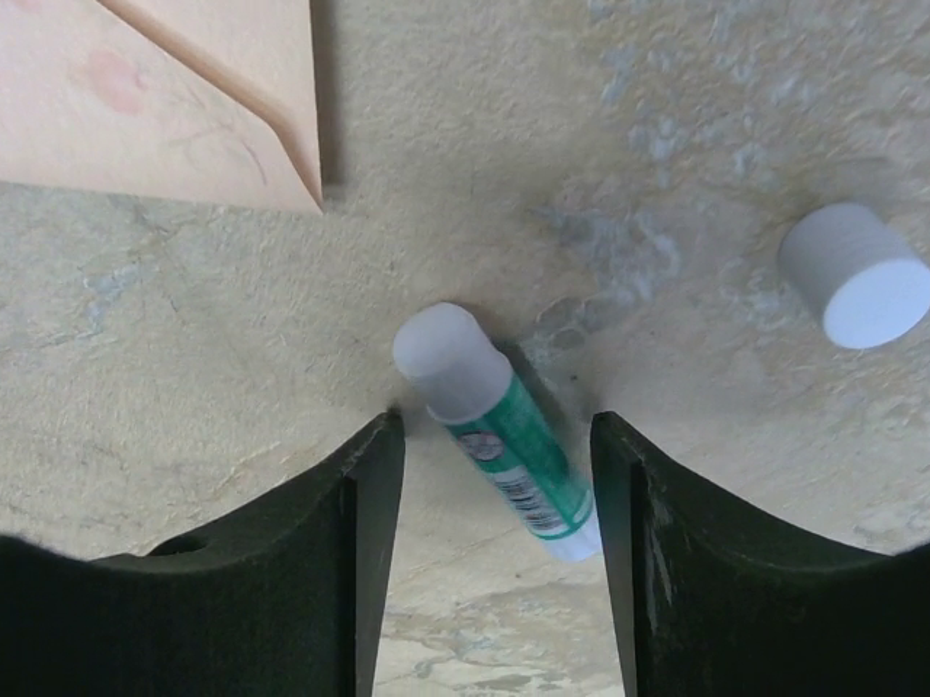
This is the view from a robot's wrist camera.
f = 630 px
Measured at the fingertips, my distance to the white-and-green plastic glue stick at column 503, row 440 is 2.0 cm.
